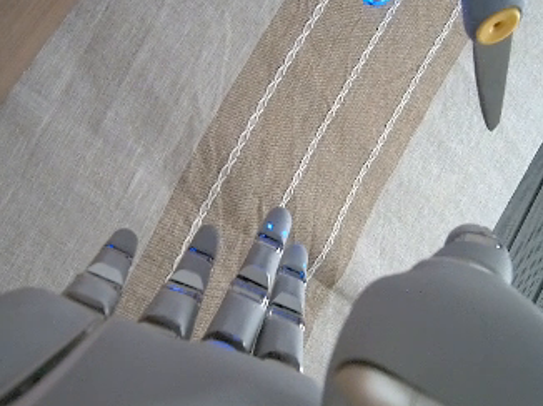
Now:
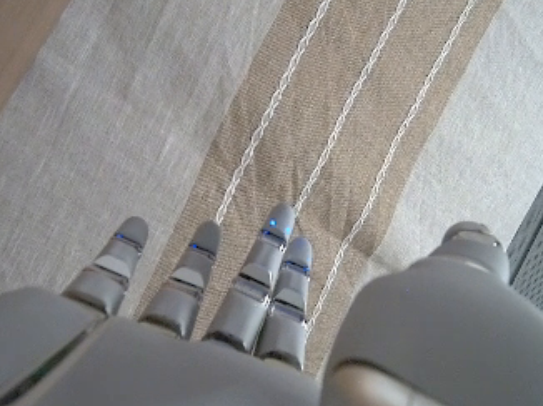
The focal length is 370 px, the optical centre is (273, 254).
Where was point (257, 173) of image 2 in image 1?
[223, 207]
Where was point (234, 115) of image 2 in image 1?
[202, 152]
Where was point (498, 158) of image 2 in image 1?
[455, 199]
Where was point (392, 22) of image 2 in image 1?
[355, 71]
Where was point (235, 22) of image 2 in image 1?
[206, 66]
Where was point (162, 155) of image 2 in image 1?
[131, 188]
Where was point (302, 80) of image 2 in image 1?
[269, 122]
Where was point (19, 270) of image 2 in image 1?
out of view
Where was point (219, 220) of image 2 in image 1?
[185, 251]
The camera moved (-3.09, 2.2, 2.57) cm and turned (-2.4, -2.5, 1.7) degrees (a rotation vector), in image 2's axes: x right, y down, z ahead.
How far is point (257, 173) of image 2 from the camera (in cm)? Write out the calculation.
Same point in image 1: (223, 207)
Lens distortion: small, but non-square pixels can throw off triangulation
Depth by eye ~ 56.8 cm
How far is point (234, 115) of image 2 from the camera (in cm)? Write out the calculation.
Same point in image 1: (202, 152)
Lens distortion: small, but non-square pixels can throw off triangulation
Depth by eye ~ 54.5 cm
